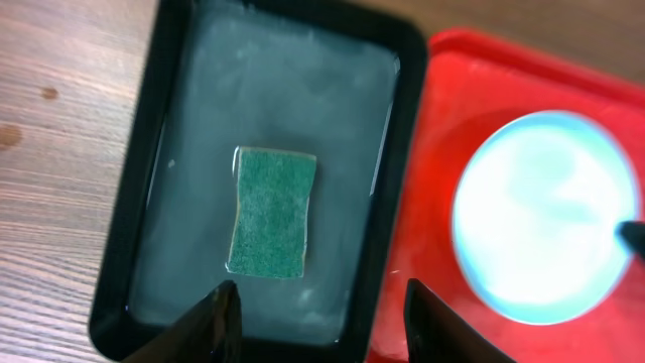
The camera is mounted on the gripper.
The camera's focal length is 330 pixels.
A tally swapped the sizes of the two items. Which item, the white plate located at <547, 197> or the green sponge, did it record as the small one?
The white plate.
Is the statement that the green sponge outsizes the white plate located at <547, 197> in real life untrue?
Yes.
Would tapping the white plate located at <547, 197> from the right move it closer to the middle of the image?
Yes.
